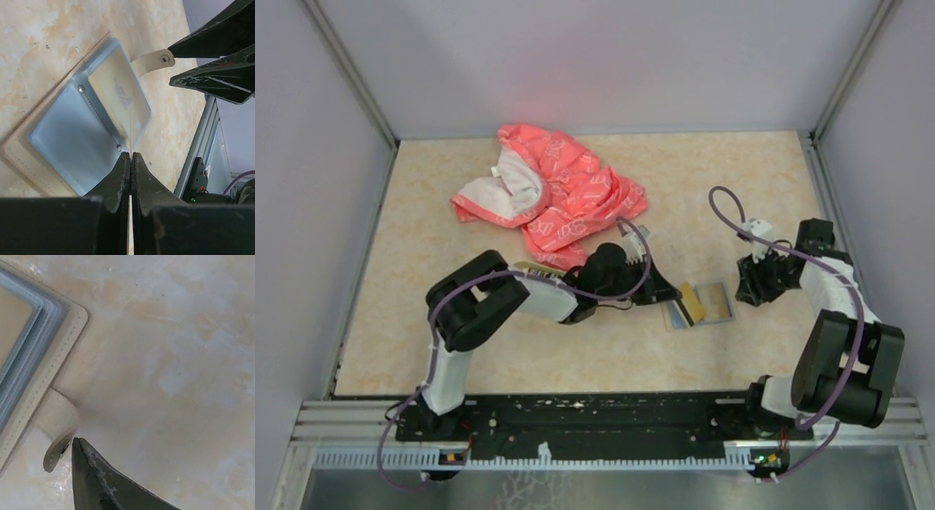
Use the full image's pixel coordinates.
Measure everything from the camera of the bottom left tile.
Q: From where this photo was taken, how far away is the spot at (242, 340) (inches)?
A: 7.2 inches
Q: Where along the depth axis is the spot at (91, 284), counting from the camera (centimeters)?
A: 17.4 centimeters
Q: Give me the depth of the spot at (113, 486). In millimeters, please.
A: 96 millimeters
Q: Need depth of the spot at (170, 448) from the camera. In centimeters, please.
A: 19.1 centimeters
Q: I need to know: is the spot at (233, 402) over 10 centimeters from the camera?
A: yes
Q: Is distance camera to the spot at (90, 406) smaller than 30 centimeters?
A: yes
